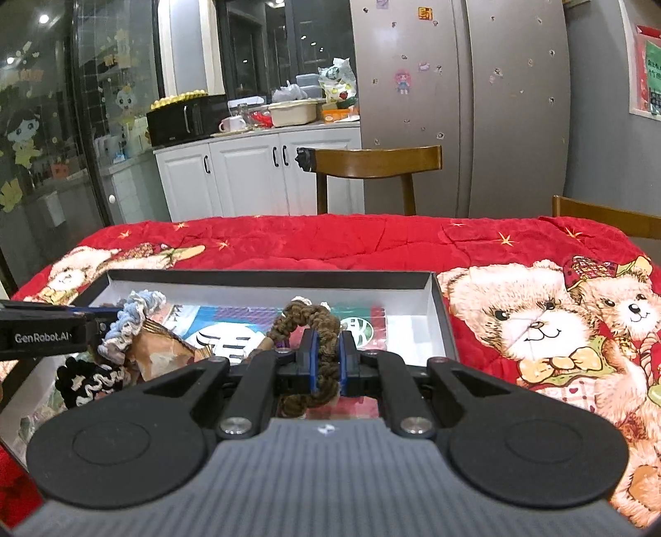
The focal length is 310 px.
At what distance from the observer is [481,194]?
1.137 metres

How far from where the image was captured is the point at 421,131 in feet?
3.517

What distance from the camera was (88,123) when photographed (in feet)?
3.977

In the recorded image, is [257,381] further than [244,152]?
No

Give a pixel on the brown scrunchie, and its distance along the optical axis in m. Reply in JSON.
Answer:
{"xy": [306, 318], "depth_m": 0.159}

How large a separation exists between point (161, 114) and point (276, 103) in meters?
0.759

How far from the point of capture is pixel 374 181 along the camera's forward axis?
4.049 feet

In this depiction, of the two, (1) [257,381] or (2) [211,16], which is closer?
(1) [257,381]

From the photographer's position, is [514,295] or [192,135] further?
[192,135]

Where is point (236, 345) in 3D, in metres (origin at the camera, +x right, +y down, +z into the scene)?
(-0.067, 0.060, 0.215)

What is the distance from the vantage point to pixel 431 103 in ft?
3.294

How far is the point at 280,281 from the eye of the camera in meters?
0.240

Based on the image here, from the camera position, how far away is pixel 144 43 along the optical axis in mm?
1496

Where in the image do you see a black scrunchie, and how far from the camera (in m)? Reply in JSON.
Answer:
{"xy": [89, 380], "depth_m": 0.144}

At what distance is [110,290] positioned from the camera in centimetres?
26.8

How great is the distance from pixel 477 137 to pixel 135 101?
2.037 metres

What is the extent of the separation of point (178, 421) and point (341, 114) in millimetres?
1710

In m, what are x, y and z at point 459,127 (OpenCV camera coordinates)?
(0.507, -0.524, 1.028)

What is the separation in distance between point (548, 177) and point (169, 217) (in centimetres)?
231.4
